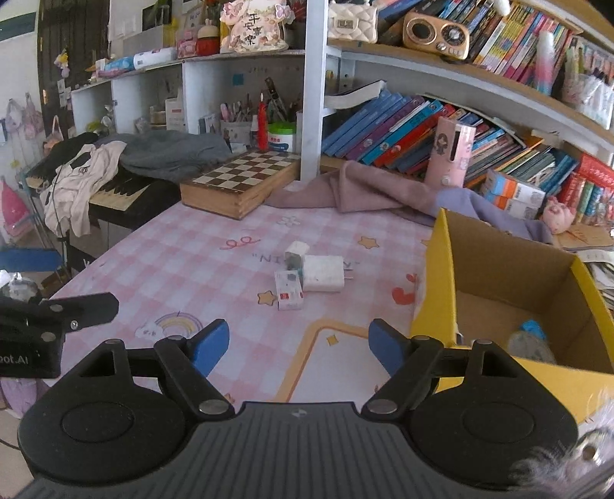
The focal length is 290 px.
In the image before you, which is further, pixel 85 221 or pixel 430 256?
pixel 85 221

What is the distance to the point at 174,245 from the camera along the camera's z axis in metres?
0.433

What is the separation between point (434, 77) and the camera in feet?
2.012

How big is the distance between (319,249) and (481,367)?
1.252ft

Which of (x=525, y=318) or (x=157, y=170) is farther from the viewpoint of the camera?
(x=157, y=170)

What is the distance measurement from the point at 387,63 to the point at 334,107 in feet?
0.610

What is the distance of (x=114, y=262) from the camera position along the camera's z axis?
39.1 cm

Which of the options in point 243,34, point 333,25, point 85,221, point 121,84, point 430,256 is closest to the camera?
point 430,256

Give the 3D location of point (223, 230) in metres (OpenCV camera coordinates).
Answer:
(-0.126, -0.042, 0.472)

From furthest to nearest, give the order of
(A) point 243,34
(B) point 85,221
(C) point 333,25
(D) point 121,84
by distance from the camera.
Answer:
(D) point 121,84 → (B) point 85,221 → (A) point 243,34 → (C) point 333,25

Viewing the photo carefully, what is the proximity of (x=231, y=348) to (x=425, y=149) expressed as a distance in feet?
1.894

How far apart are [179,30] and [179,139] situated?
0.597 m

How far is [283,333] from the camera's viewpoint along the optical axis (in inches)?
12.27

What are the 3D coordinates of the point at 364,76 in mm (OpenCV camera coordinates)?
(196, -525, 703)

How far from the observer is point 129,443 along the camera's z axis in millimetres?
39

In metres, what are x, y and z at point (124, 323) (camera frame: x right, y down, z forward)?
(-0.215, 0.084, 0.301)

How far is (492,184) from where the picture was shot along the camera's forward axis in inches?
19.88

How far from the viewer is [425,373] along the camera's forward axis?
68mm

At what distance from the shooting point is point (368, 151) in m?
0.640

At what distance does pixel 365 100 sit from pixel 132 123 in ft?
3.005

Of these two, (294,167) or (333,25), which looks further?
(294,167)

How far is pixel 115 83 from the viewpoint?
2.514 ft

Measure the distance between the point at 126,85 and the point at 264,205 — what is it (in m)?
0.862
